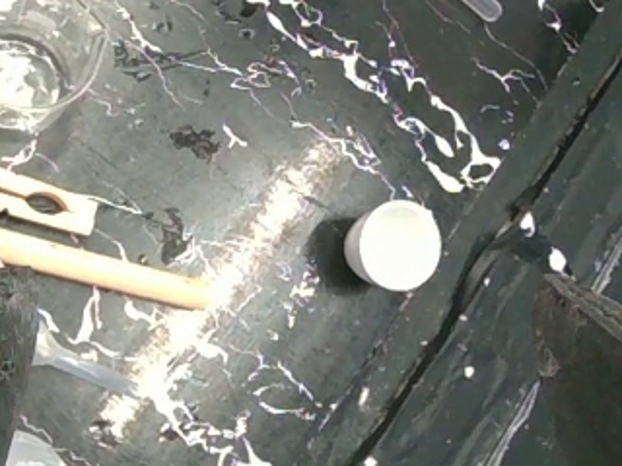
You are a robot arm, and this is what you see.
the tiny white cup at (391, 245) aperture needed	49 millimetres.
